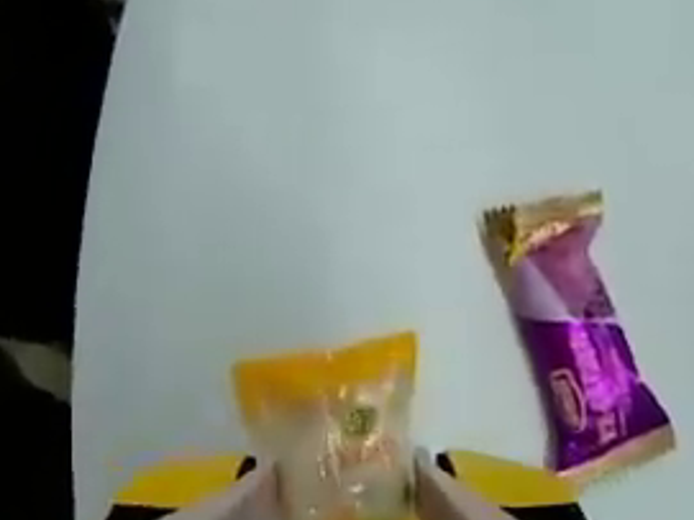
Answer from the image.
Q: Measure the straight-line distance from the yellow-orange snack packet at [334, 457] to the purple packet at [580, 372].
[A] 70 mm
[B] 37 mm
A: A
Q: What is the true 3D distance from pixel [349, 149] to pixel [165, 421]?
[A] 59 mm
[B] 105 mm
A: B
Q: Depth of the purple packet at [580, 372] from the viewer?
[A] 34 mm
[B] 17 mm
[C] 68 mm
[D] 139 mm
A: D
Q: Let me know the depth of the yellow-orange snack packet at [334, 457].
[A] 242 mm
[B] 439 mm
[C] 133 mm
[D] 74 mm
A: C
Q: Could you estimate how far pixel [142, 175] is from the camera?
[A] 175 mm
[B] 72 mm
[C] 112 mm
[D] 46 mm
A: A
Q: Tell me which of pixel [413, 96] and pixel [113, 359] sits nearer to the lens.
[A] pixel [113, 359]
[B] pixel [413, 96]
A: A
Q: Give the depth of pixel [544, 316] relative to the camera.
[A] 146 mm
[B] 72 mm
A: A
